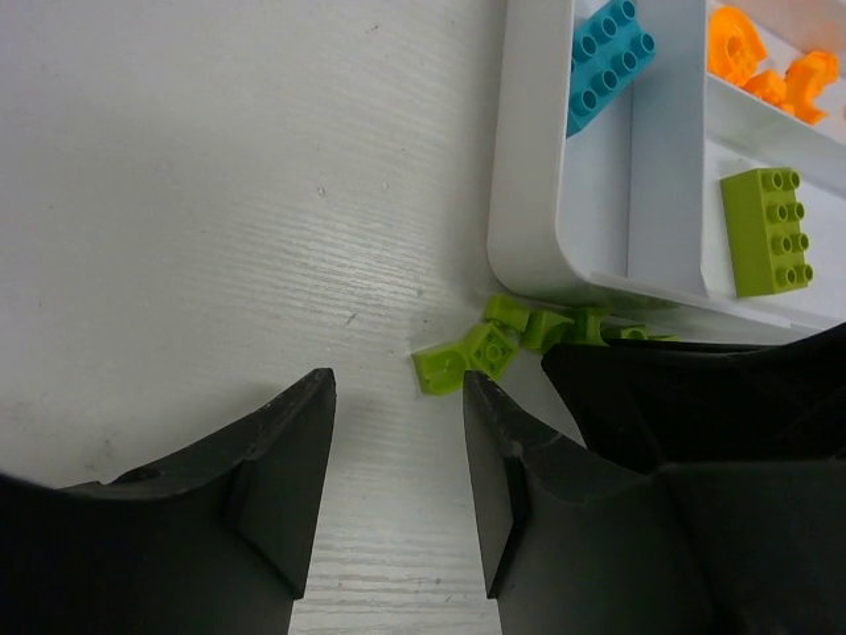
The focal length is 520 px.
object width the lime eight-stud brick @ 768,244	3.4 cm
Euclidean the small orange lego @ 735,46–the lime eight-stud brick @ 768,244	10.9 cm
length of the lime eight-stud brick @ 768,244	6.2 cm
depth at the small orange lego @ 735,46	27.1 cm
depth of the lime eight-stud brick @ 768,244	25.4 cm
